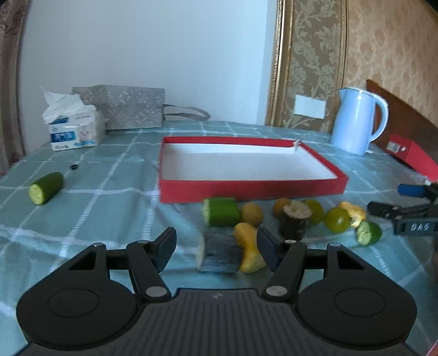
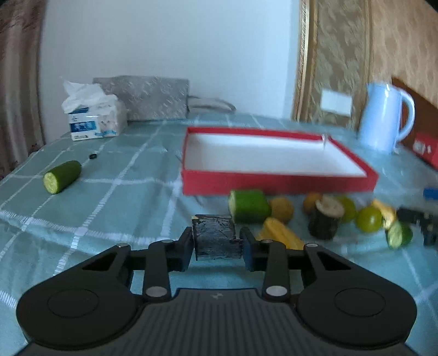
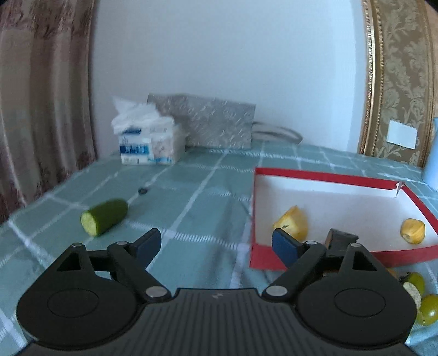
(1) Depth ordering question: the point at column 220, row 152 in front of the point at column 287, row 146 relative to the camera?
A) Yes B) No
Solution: A)
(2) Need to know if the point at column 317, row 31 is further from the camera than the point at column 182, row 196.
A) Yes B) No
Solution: A)
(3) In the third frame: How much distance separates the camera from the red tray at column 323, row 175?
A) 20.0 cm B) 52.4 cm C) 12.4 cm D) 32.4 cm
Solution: D)
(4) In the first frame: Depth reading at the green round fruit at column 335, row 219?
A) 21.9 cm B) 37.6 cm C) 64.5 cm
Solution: A)
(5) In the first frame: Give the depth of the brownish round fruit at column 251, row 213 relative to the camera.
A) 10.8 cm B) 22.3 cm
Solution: B)
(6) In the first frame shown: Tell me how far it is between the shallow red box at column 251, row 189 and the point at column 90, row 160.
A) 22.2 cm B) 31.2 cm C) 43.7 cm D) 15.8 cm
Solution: B)
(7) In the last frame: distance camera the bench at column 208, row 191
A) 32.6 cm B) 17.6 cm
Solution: A)
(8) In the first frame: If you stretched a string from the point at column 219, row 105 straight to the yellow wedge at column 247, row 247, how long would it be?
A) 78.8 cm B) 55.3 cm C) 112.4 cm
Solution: A)
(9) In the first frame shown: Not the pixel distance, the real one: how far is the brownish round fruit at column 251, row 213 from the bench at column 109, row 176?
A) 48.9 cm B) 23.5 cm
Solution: B)
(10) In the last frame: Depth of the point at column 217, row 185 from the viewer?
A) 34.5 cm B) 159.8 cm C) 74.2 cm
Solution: A)
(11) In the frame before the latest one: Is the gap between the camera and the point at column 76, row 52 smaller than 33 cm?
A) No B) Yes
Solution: A)
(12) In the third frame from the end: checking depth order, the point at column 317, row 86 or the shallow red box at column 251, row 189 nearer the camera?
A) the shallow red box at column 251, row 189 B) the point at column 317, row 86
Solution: A)
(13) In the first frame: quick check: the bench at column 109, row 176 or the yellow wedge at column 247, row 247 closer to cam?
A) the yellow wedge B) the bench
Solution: A)
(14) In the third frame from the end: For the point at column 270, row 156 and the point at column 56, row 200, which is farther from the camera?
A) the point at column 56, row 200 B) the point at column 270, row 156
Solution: B)
